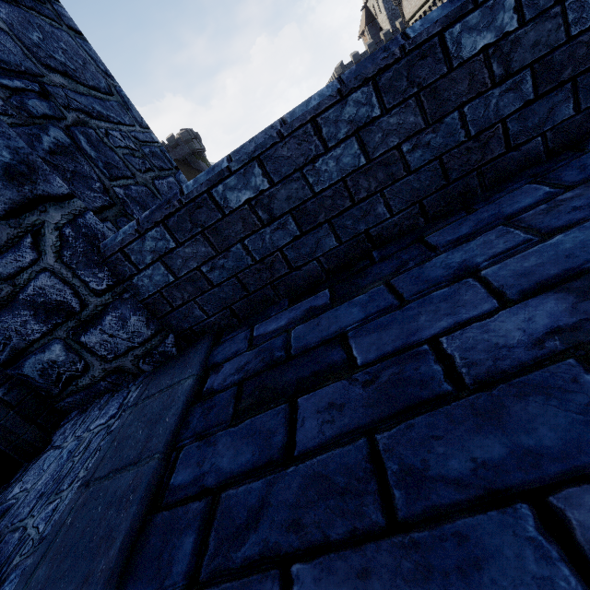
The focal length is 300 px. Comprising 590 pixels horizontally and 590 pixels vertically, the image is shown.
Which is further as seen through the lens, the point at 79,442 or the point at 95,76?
the point at 95,76

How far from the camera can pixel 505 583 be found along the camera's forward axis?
569 millimetres

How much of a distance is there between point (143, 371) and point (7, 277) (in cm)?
111

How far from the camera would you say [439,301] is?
1304 millimetres

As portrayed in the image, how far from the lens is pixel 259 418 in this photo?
51.2 inches

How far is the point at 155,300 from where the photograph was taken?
87.7 inches

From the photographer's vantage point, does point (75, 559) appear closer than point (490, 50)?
Yes

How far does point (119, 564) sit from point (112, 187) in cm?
300

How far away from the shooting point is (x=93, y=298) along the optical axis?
210cm

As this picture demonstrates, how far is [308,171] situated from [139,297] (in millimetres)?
1524

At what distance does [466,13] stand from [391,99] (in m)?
0.49

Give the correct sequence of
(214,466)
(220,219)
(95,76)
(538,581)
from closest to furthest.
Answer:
(538,581), (214,466), (220,219), (95,76)

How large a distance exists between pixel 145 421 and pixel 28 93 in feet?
9.58

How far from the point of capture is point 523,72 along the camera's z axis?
5.22 feet

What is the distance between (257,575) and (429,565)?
460 millimetres

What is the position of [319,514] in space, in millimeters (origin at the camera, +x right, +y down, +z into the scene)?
(70, 630, 845)

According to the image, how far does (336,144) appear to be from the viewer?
1.75 m

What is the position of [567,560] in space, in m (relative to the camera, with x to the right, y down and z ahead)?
(0.51, 0.50, 0.56)

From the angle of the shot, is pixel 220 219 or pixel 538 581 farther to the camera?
pixel 220 219

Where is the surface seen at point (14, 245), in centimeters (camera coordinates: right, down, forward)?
(-183, -32, 192)

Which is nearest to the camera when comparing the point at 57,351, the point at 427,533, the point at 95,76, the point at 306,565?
the point at 427,533

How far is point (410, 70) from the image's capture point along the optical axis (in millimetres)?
1589

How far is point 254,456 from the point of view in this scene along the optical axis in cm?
115
